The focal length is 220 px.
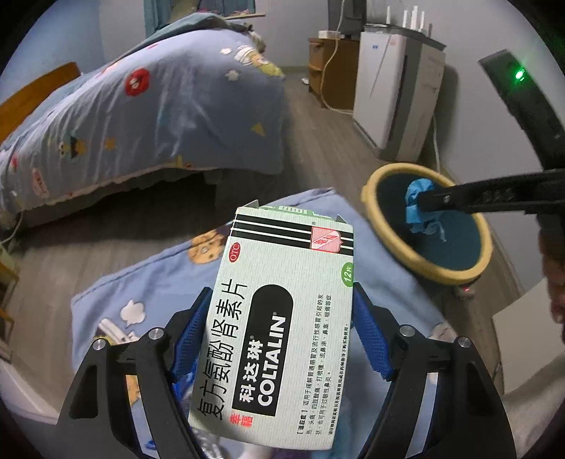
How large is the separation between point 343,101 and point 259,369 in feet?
4.92

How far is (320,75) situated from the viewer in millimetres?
1089

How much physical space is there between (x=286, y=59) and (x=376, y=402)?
3190 millimetres

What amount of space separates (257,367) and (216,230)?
258mm

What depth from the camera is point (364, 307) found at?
0.09m

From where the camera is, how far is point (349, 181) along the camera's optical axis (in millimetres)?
745

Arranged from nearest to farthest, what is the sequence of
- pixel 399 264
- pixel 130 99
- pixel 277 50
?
pixel 399 264 → pixel 130 99 → pixel 277 50

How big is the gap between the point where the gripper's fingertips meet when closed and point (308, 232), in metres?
0.04

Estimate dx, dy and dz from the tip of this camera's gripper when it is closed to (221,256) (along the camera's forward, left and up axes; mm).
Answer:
(161, 85, 3)

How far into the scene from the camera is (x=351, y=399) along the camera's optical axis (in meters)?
0.17

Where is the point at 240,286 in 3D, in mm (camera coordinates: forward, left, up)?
(96, 19, -25)

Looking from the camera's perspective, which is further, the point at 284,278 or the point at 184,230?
the point at 184,230

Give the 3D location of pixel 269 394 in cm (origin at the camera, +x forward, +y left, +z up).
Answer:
(7.1, 0.5, -6.6)

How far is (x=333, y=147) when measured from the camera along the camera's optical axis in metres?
0.90

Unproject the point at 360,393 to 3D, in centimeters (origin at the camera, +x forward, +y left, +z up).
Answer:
(17.5, -8.4, -17.3)

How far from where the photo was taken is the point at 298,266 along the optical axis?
106 mm

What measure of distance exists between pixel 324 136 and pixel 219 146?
677mm

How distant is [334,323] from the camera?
0.09 m

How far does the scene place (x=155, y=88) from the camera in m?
0.35

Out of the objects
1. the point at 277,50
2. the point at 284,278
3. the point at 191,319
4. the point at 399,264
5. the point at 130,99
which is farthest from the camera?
the point at 277,50

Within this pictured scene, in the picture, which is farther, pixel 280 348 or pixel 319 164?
pixel 319 164

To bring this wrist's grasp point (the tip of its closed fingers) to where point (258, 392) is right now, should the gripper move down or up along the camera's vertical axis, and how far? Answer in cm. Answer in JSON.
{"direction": "down", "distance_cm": 3.1}

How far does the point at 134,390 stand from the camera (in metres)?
0.17

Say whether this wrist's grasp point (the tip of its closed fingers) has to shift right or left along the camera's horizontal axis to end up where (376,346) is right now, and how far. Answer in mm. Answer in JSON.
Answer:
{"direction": "right", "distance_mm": 37}

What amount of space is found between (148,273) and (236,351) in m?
0.26

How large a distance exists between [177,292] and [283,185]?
55.4 cm
